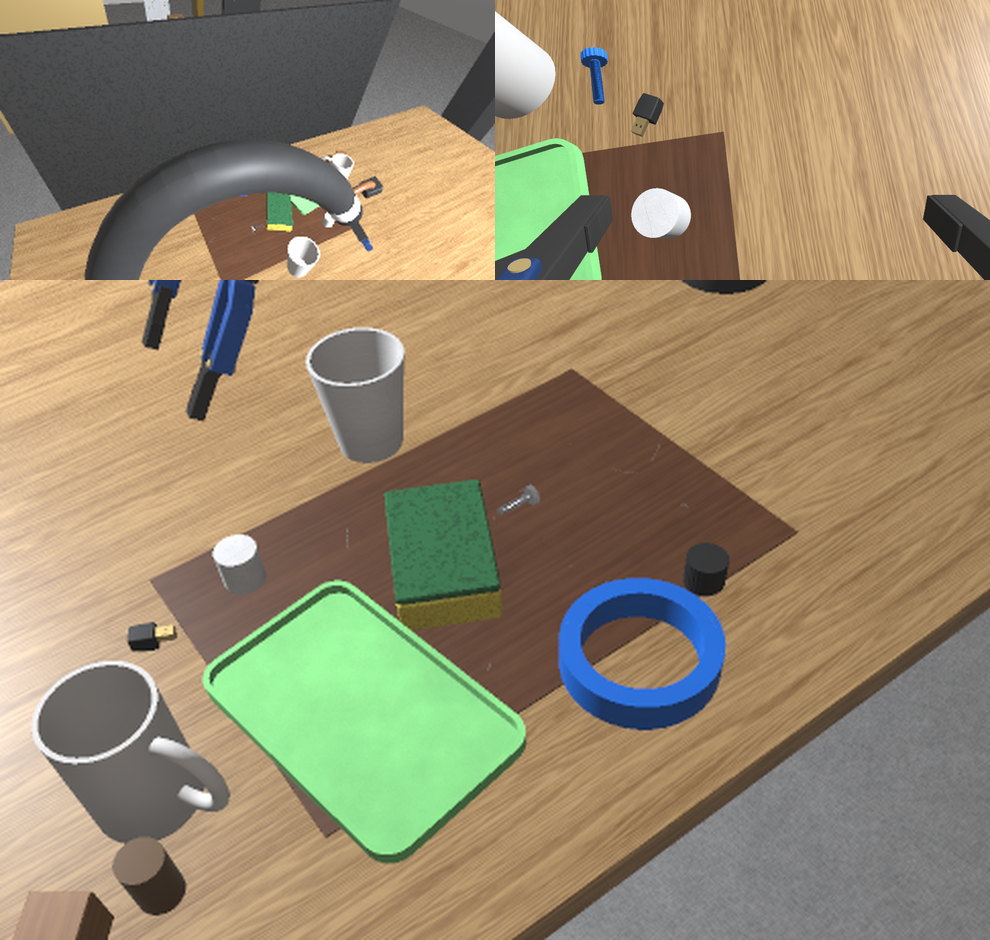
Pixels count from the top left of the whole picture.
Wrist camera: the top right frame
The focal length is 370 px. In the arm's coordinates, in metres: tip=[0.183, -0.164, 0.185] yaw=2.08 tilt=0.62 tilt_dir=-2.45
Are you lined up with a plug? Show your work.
Plug: at (646, 113)
Where the gripper would land if lowered straight down: (777, 226)
Error right in the picture ≈ -0.090 m
Error up in the picture ≈ 0.078 m
Picture right, in the arm's axes = (cos(yaw), sin(yaw)) = (cos(2.08), sin(2.08)) = (-0.487, 0.873)
Picture up, in the arm's axes = (-sin(yaw), cos(yaw)) = (-0.873, -0.487)
Move = error right · picture right + error up · picture up = -0.090 · (-0.487, 0.873) + 0.078 · (-0.873, -0.487) = (-0.024, -0.117) m
Goal = tip + move = (0.183, -0.164) + (-0.024, -0.117) = (0.159, -0.281) m
Distance to move = √((-0.024)² + (-0.117)²) = 0.119 m
Lined up (within 0.02 m)? 0.119 ≥ 0.02, so no
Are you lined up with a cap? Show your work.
Cap: at (660, 214)
Where the gripper would land if lowered straight down: (777, 226)
Error right in the picture ≈ -0.069 m
Error up in the picture ≈ 0.005 m
Picture right, in the arm's axes = (cos(yaw), sin(yaw)) = (cos(2.08), sin(2.08)) = (-0.487, 0.873)
Picture up, in the arm's axes = (-sin(yaw), cos(yaw)) = (-0.873, -0.487)
Move = error right · picture right + error up · picture up = -0.069 · (-0.487, 0.873) + 0.005 · (-0.873, -0.487) = (0.029, -0.063) m
Goal = tip + move = (0.183, -0.164) + (0.029, -0.063) = (0.212, -0.227) m
Distance to move = √(0.029² + (-0.063)²) = 0.069 m
Lined up (within 0.02 m)? 0.069 ≥ 0.02, so no
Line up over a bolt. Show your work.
Bolt: at (595, 65)
Where the gripper would land if lowered straight down: (777, 226)
Error right in the picture ≈ -0.134 m
Error up in the picture ≈ 0.119 m
Picture right, in the arm's axes = (cos(yaw), sin(yaw)) = (cos(2.08), sin(2.08)) = (-0.487, 0.873)
Picture up, in the arm's axes = (-sin(yaw), cos(yaw)) = (-0.873, -0.487)
Move = error right · picture right + error up · picture up = -0.134 · (-0.487, 0.873) + 0.119 · (-0.873, -0.487) = (-0.039, -0.175) m
Goal = tip + move = (0.183, -0.164) + (-0.039, -0.175) = (0.144, -0.339) m
Distance to move = √((-0.039)² + (-0.175)²) = 0.179 m
Already lined up (within 0.02 m)? 0.179 ≥ 0.02, so no
